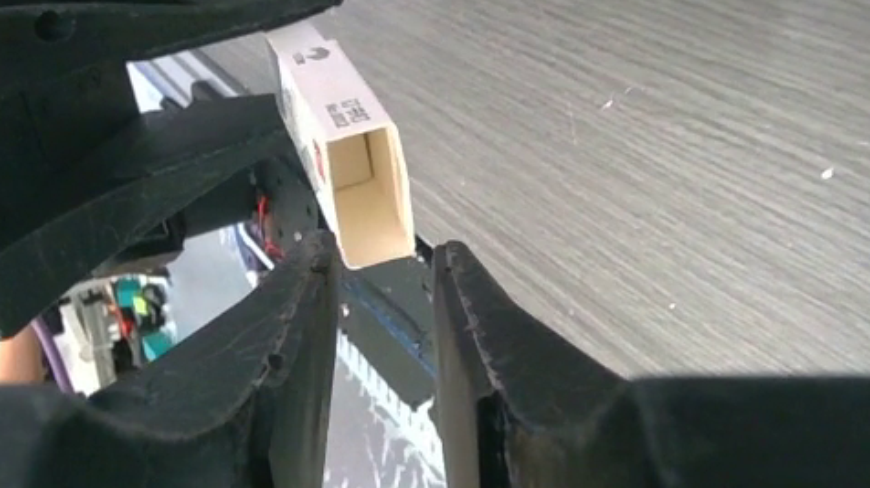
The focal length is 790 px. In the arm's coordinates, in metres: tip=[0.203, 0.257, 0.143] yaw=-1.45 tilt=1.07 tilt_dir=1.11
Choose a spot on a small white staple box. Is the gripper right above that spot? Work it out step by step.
Small white staple box: at (340, 127)
Going straight down, the gripper lands at: (788, 125)
Gap right in the image ≈ -0.018 m
Gap up in the image ≈ 0.020 m
Image right, in the arm's axes = (cos(yaw), sin(yaw)) = (cos(-1.45), sin(-1.45)) = (0.121, -0.993)
Image up, in the arm's axes = (-sin(yaw), cos(yaw)) = (0.993, 0.121)
Move = gap right · image right + gap up · image up = -0.018 · (0.121, -0.993) + 0.020 · (0.993, 0.121) = (0.018, 0.020) m
Target = tip + move = (0.203, 0.257) + (0.018, 0.020) = (0.221, 0.277) m
Distance to move = √(0.018² + 0.020²) = 0.027 m
Lined up (within 0.02 m)? 0.027 ≥ 0.02, so no
